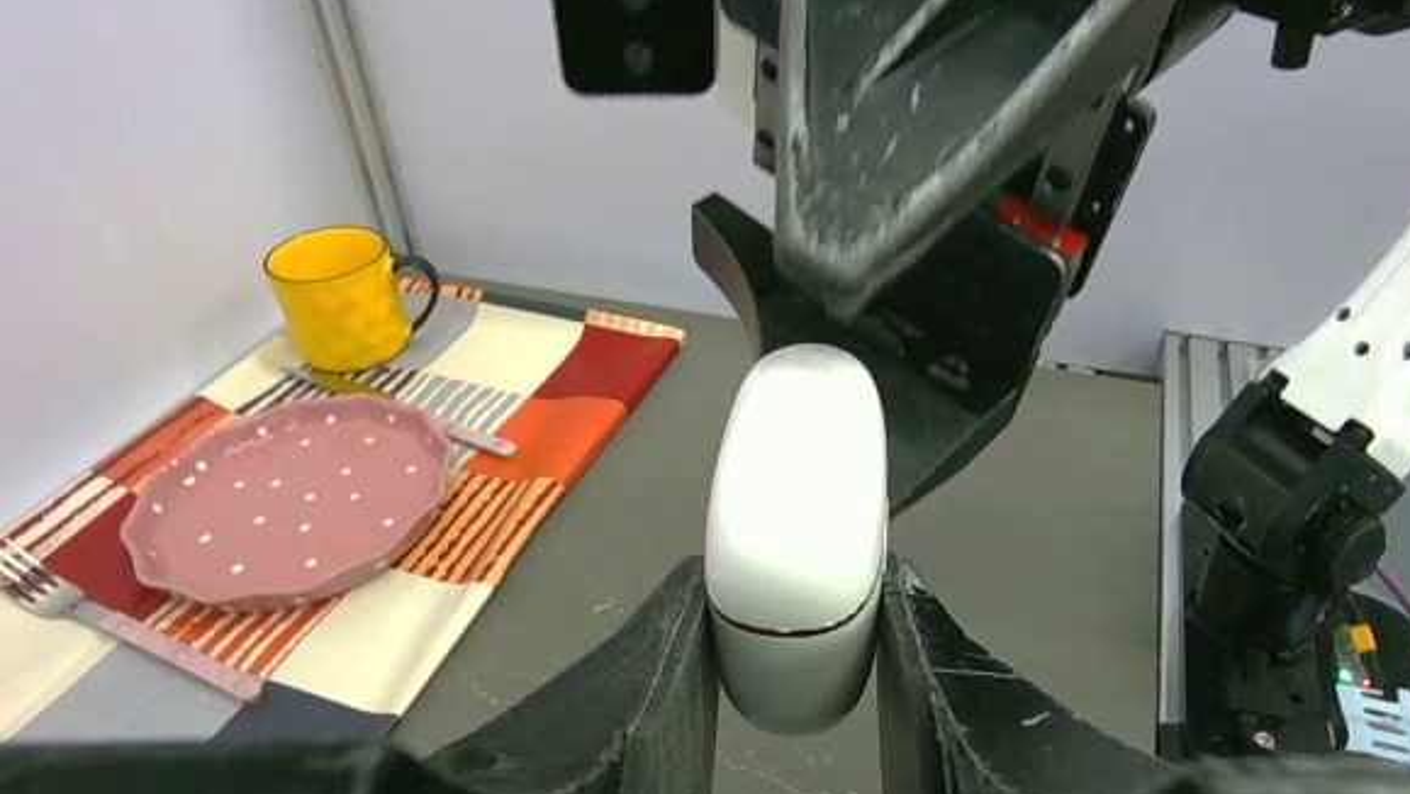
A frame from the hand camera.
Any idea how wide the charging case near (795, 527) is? 2.3 cm.
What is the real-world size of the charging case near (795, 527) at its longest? 5.2 cm.
